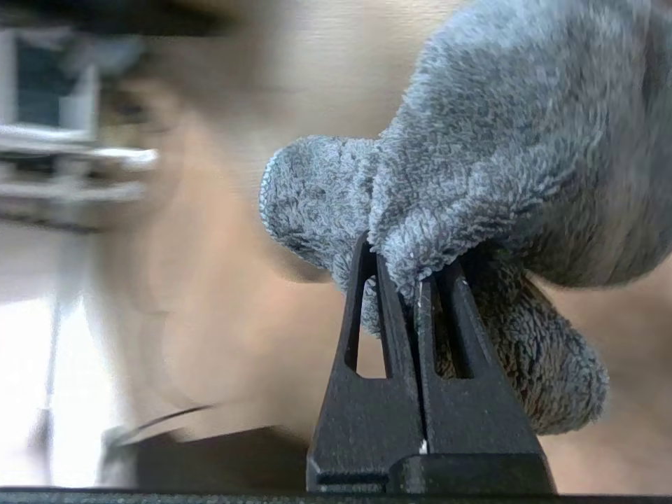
### How far back from the lens is the spot at pixel (649, 449)? Reply in plain English.
It's about 282 millimetres away.

### Has the spot at pixel (509, 112) got more than 200 millimetres of space between it and the camera? Return a boolean.
false

### By how much does the camera's distance to the spot at pixel (605, 473) exceed its distance to the spot at pixel (510, 134)? Reply in plain English.
Roughly 200 millimetres.

### The spot at pixel (617, 361) is how far from the camera? Reply in plain English.
300 millimetres.

### For this image, determine the depth of the spot at pixel (618, 346). Reply in plain English.
I'd say 300 millimetres.

